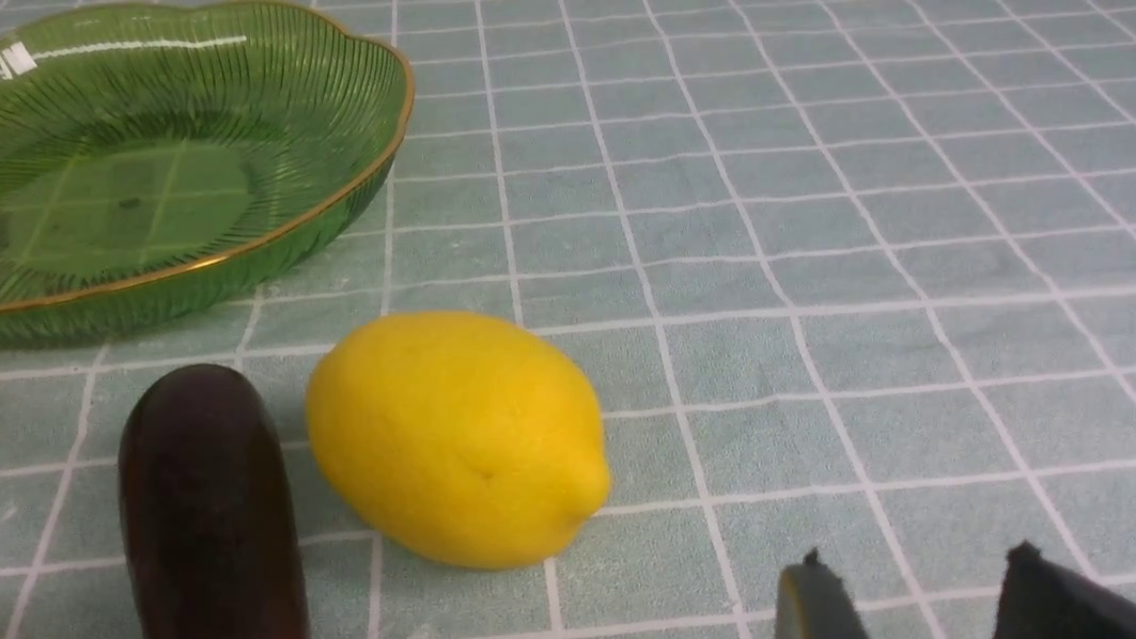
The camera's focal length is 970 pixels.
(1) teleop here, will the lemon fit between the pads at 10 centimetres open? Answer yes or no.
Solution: yes
